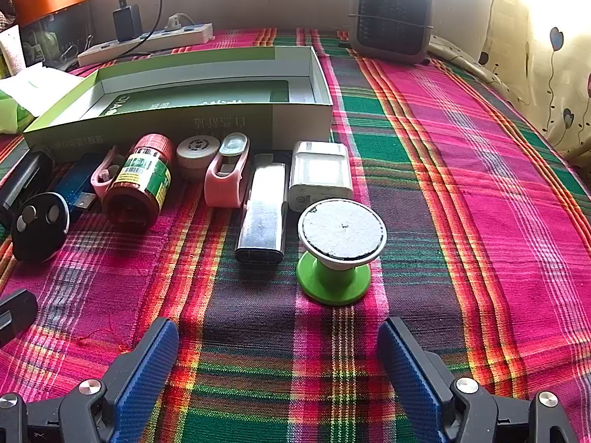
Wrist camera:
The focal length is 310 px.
[request] Could the gripper sweep through the whole right half of the photo and hit the black round fob?
[reply] No.
[request] Were the photo reflected across its horizontal midline, where would the black round fob end up, left or right?
[reply] Left.
[request] To look directly at the red bottle at <138, 184>, should a person facing the camera head-on turn left or right?
[reply] Right.
[request] If you cropped inward from the right edge of this photo, which would be cut off first, the white charger or the red bottle at <138, 184>?
[reply] The white charger.
